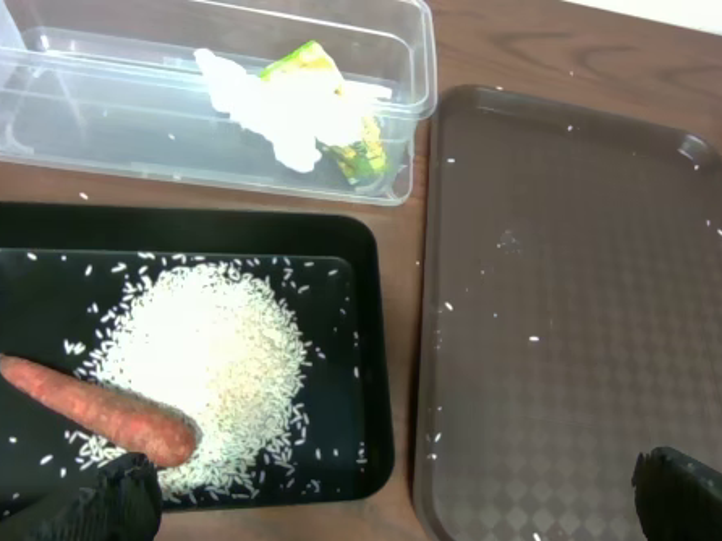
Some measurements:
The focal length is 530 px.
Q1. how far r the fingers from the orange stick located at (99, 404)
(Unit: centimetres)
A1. 25.8

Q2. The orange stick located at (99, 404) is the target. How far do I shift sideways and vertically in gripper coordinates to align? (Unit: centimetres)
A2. 16.5 to the left, then 11.3 down

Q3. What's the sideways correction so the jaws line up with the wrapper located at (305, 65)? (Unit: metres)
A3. 0.071 to the left

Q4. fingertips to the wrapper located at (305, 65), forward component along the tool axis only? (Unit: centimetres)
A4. 38.2

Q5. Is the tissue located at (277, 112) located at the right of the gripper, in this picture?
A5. No

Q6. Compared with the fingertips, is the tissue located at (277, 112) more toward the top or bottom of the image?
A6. Top

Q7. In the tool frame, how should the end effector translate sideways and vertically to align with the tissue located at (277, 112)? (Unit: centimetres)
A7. 7.6 to the left, then 2.6 up

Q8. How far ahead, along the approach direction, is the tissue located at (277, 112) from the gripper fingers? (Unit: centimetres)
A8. 28.8

